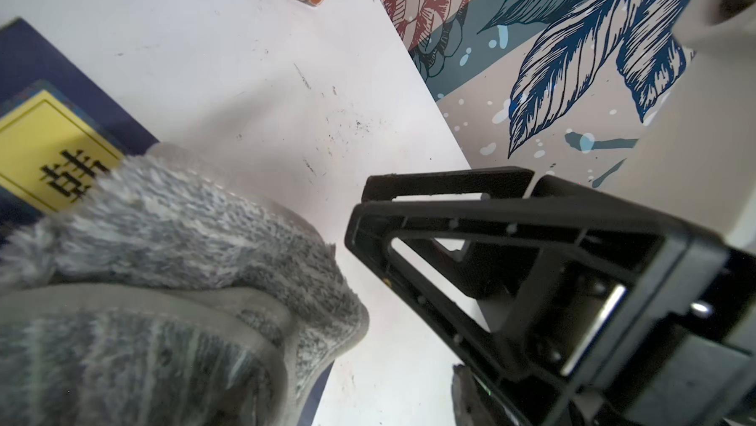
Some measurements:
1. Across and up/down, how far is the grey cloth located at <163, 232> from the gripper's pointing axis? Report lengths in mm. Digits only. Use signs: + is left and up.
[64, 42]
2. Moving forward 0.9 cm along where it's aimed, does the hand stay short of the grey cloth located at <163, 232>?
yes
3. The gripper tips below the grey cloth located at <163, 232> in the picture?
yes
